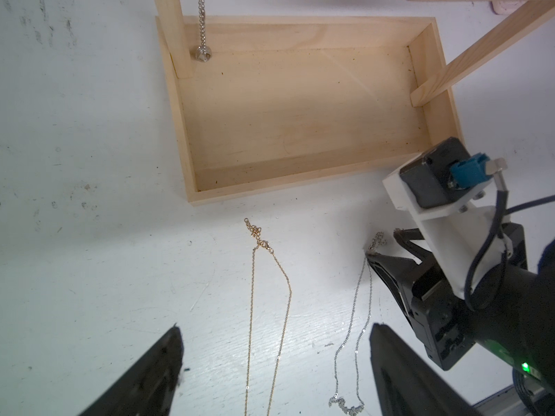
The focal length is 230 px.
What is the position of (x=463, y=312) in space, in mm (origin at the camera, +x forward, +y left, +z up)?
(174, -140, -74)

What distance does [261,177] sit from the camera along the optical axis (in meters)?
0.239

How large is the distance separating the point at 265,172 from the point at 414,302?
0.167 m

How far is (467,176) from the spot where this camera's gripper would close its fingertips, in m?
0.143

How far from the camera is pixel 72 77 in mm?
210

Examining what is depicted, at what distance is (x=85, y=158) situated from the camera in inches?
8.14

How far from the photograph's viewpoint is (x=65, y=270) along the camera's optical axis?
19.7 cm

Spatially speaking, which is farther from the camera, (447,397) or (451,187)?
(451,187)

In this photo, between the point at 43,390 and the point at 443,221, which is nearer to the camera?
the point at 443,221

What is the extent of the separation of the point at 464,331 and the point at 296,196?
17.5cm

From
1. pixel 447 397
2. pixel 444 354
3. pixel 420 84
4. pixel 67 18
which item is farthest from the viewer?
pixel 420 84

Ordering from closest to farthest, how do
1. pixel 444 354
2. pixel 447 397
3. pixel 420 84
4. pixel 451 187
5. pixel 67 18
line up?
pixel 447 397, pixel 451 187, pixel 444 354, pixel 67 18, pixel 420 84

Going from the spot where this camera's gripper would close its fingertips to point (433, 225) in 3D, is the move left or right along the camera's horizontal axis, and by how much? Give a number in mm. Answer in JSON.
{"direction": "right", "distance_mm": 107}

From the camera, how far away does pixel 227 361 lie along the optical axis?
8.64 inches

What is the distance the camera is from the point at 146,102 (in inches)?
8.74

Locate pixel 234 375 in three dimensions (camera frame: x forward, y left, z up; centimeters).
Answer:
(22.0, 4.0, -14.6)

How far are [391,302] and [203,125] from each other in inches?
10.65

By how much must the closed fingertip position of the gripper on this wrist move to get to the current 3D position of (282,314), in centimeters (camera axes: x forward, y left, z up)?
(13.9, -0.4, -5.1)

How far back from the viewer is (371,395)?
24.9 cm

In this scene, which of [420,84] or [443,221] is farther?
[420,84]

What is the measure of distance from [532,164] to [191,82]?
0.474m

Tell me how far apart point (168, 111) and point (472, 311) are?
0.969ft

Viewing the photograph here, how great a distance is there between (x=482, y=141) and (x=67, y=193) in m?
0.482

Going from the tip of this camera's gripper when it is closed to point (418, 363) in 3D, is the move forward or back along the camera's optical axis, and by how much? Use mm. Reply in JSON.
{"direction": "back", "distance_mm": 23}

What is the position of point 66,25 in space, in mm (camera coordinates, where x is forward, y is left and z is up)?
(212, 191, 156)

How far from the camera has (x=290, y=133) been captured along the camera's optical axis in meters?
0.250

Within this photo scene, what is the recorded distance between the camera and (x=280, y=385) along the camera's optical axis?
22.8cm
